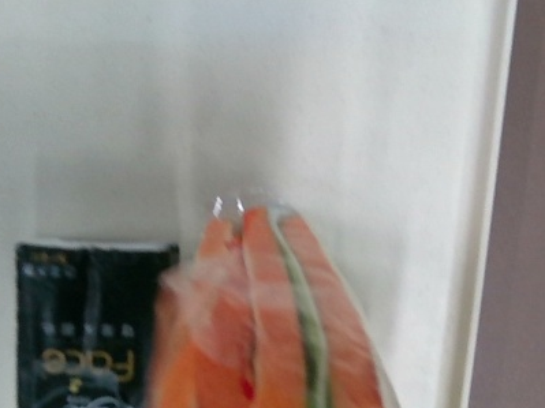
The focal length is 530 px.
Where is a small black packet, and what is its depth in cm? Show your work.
Pixel: (92, 340)
Endpoints: (17, 341), (152, 340)
Size in pixels = √((152 − 17)² + (341 − 340)²) = 135 px
Real size ≈ 4.7 cm
Distance = focal length × real size ÷ size in pixels = 530 × 4.7 ÷ 135 = 18.5 cm
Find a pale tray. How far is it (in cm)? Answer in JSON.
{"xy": [283, 77], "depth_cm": 20.4}
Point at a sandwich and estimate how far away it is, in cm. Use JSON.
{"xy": [276, 390], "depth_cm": 14.3}
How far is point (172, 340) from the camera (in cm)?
16.3
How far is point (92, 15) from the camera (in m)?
0.20
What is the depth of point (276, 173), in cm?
20.7
